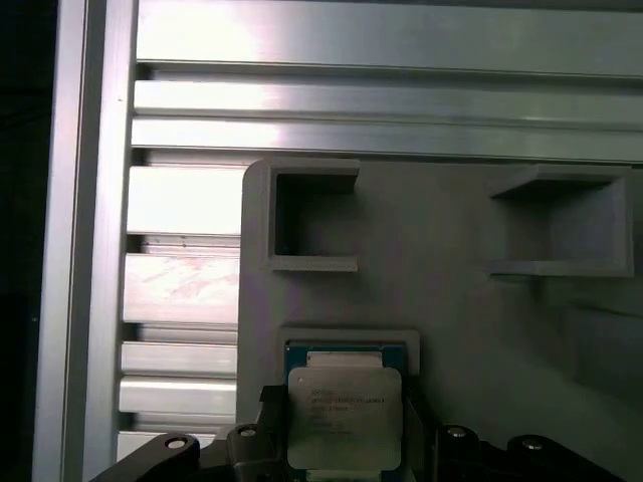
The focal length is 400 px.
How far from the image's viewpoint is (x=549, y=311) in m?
0.172

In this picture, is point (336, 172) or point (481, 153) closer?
point (336, 172)

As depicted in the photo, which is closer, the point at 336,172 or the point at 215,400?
the point at 336,172

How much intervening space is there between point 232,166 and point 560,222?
0.471ft

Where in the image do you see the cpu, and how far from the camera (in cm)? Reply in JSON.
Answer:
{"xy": [344, 416], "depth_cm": 14.6}

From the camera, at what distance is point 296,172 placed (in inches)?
5.53

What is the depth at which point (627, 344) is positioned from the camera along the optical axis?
0.139m

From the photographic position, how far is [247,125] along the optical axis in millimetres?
183

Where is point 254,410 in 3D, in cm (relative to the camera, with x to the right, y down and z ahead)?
(-2.8, 7.1, 17.0)

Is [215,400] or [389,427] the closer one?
[389,427]

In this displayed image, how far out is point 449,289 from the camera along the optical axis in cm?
17.2

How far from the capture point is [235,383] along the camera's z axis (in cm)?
17.8

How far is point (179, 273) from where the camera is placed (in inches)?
7.10

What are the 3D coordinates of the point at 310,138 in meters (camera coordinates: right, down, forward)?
(-0.004, -0.049, 0.183)

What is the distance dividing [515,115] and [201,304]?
168mm

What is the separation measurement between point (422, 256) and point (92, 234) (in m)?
0.149

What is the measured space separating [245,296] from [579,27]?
197 millimetres

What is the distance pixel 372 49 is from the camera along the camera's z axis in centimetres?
18.4
